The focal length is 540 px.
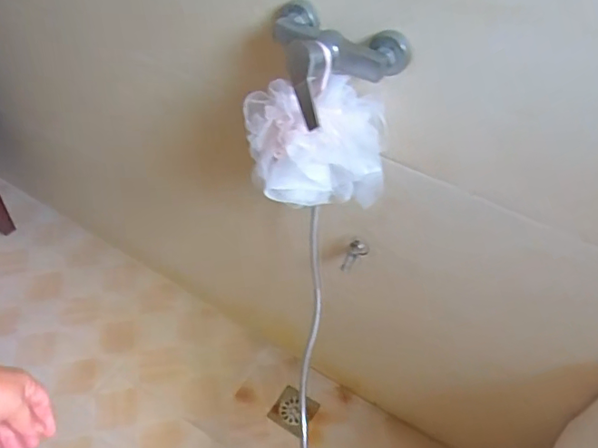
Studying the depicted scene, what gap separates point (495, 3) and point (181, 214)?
1.09m

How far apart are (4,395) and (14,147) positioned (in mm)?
1287

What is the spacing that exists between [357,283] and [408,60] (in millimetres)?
557

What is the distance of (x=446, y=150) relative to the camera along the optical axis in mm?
842

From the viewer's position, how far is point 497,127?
80.6cm

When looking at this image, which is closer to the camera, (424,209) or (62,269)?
(424,209)

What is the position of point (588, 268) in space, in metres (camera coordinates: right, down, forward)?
(0.479, 0.074, 0.876)

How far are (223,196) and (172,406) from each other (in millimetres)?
565

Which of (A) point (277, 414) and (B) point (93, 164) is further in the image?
(B) point (93, 164)

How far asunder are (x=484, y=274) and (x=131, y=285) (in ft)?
3.55

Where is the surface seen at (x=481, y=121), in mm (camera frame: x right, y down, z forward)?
(278, -157, 805)

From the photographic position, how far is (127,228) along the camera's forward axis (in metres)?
1.67

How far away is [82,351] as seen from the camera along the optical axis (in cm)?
149.2

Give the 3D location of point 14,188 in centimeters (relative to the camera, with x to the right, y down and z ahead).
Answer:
(-91.3, -11.6, 174.3)

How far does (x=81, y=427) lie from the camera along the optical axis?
1355 mm

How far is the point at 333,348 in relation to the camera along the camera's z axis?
4.504ft

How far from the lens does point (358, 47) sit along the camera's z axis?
0.75 m

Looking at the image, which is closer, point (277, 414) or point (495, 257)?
point (495, 257)

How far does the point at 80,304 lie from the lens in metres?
1.60

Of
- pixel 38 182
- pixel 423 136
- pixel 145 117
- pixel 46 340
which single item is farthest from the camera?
pixel 38 182

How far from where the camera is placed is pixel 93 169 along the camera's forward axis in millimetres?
1594

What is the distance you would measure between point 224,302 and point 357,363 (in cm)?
46.1

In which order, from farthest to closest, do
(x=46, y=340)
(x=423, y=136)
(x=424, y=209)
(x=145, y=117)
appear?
1. (x=46, y=340)
2. (x=145, y=117)
3. (x=424, y=209)
4. (x=423, y=136)
